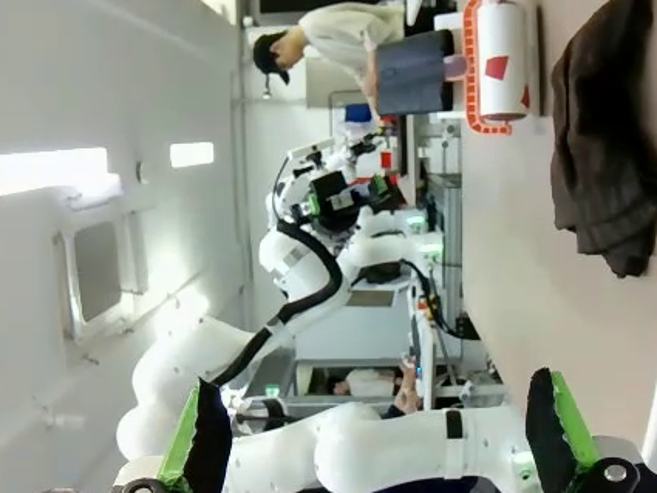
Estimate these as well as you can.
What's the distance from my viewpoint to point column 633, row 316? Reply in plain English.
From where the picture was taken, point column 633, row 316 is about 0.315 m away.
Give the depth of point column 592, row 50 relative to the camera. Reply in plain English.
In this image, the depth of point column 592, row 50 is roughly 0.299 m.
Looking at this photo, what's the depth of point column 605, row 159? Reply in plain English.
The camera sees point column 605, row 159 at a depth of 0.302 m.
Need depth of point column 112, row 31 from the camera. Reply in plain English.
The camera sees point column 112, row 31 at a depth of 3.152 m.
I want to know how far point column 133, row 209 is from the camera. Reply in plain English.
The depth of point column 133, row 209 is 3.515 m.
